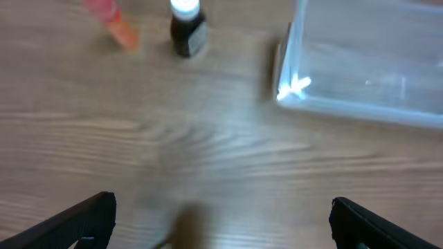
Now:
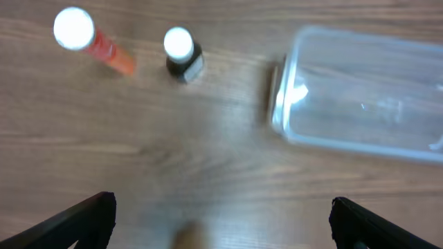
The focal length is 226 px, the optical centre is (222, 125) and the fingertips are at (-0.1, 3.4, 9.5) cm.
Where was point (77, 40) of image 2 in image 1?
out of view
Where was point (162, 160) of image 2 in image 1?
[162, 137]
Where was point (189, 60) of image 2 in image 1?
[194, 21]
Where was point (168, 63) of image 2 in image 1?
[173, 26]
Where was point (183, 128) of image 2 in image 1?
[184, 102]
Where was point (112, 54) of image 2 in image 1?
[115, 15]
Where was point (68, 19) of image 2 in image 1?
out of view
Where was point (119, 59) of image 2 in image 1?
[122, 29]
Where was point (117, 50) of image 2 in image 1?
[120, 14]
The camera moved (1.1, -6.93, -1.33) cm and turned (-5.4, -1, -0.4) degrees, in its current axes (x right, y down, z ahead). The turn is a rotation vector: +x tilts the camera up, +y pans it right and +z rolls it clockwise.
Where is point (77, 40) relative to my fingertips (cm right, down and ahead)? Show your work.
Match in image 1: out of view, so can't triangulate
Depth ≈ 20.4 cm
Right of the camera ≈ -13.3 cm
Down from the camera ≈ -7.8 cm
Offset = (right, down, depth) − fingertips = (-13.3, -7.8, 20.4) − (-0.1, 3.4, 9.5) = (-13.2, -11.2, 10.9) cm
Would the fingertips close on that exact spot? no
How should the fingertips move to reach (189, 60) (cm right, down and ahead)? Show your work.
Match in image 1: (194, 21)
Lens distortion: small
Corrected for the turn = (194, 21) rotated by (5.4, 1, 0.4) degrees = (198, -6)
Shift in y = -6 − 60 = -66 px
Pixels from centre = -6 − 125 = -131 px
Depth = (focal length × move down − pixels from centre × move ahead) ÷ shift = (226 × (-6.93) − (-131) × (-1.33)) ÷ (-66) = (-1566.18 − 174.23) ÷ (-66) = -1740.41 ÷ (-66) = 26.4 cm
Right of the camera = (x − centre x) × depth ÷ focal length = (189 − 222) × 26.4 ÷ 226 = -3.9 cm
Down from the camera = (y − centre y) × depth ÷ focal length = (60 − 125) × 26.4 ÷ 226 = -7.6 cm
Offset = (right, down, depth) − fingertips = (-3.9, -7.6, 26.4) − (-0.1, 3.4, 9.5) = (-3.8, -11.0, 16.9) cm
Would the fingertips close on that exact spot? no
